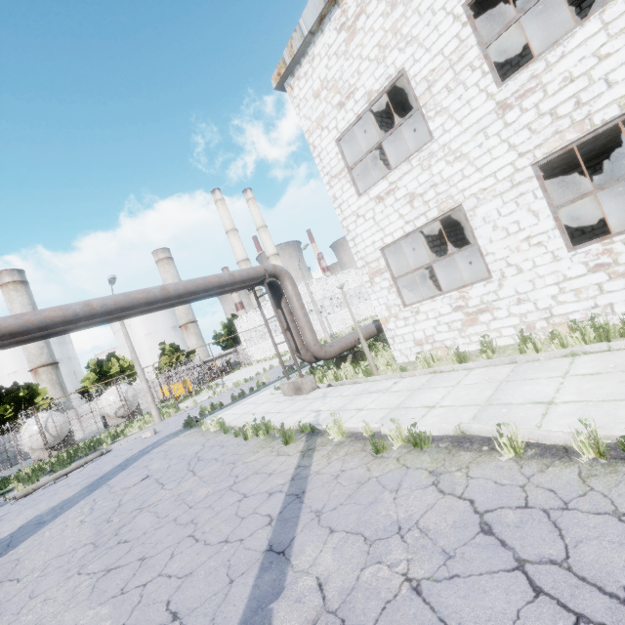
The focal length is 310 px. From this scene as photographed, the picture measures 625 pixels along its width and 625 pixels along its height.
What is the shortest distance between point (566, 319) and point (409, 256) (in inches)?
255

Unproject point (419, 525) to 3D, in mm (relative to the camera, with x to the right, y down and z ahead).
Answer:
(1138, 2271, 3326)

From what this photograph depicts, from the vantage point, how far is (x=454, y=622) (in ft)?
7.50

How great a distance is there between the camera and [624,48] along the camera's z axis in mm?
5582

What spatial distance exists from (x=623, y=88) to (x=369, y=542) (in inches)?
340

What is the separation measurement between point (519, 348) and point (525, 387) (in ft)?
6.60

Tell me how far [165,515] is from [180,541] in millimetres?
1488

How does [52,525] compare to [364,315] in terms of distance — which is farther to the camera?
[364,315]

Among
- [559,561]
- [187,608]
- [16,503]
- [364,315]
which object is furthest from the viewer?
[364,315]

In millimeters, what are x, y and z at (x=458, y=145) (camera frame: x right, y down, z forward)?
(3692, -4210, 7902)

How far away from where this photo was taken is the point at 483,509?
321 cm

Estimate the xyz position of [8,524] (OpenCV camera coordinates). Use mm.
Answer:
(-9963, 6956, 10234)

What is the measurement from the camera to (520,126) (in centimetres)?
691

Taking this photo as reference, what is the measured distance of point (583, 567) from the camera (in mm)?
2309

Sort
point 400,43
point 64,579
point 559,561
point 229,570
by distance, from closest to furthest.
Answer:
1. point 559,561
2. point 229,570
3. point 64,579
4. point 400,43

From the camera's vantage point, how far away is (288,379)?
13.1m

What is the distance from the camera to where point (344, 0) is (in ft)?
29.7

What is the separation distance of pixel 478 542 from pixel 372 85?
10.7 metres

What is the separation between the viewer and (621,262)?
20.7 feet

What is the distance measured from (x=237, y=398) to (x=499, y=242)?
14413mm

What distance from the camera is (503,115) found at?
709cm

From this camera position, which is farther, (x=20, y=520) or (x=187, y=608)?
(x=20, y=520)

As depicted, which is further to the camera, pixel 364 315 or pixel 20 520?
pixel 364 315
